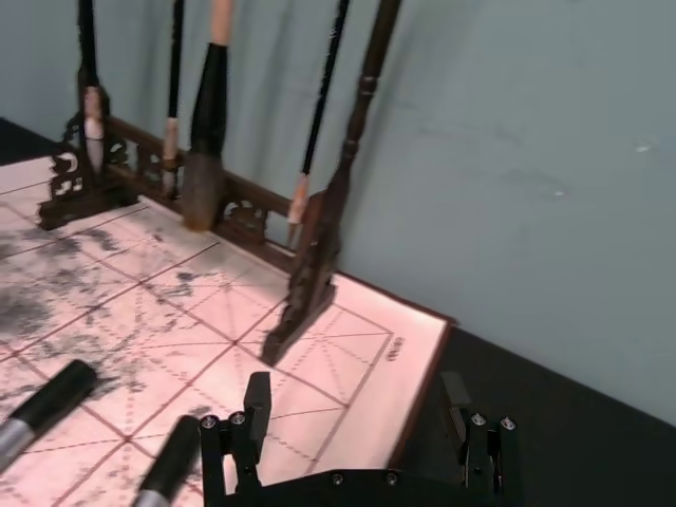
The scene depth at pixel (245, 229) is 33.5 centimetres.
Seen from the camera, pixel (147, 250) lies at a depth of 38.5 centimetres.
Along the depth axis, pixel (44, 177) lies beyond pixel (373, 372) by 11.7 centimetres.
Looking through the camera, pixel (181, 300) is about 34.2 centimetres away.
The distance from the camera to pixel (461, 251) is 38.1 centimetres.
